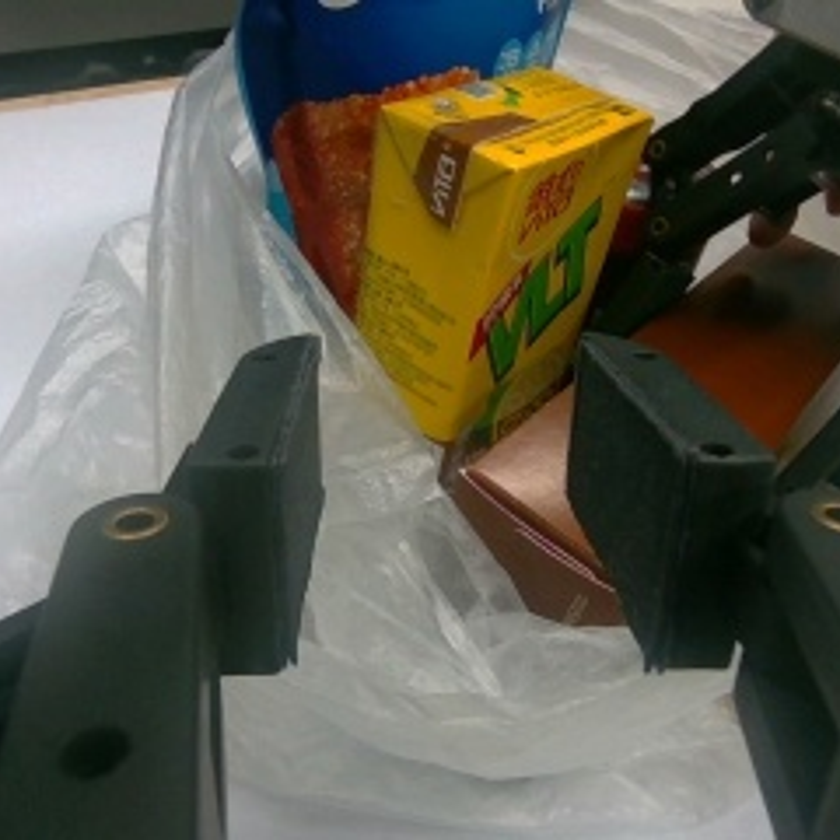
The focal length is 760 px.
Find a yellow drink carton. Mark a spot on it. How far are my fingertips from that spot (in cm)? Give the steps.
Where the fingertips would meet: at (466, 434), depth ≈ 11.2 cm
Yellow drink carton: at (498, 246), depth ≈ 17.7 cm
Forward = object depth − fingertip depth = 17.7 − 11.2 = 6.5 cm
Right of the fingertips ≈ 1.3 cm
Down from the fingertips ≈ -4.2 cm
Distance = √(forward² + right² + down²) = √(6.5² + 1.3² + (-4.2)²) = 7.8 cm
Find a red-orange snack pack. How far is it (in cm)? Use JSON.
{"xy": [334, 173], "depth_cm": 20.2}
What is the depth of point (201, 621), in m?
0.06
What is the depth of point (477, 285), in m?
0.18
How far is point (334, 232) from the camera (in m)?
0.21
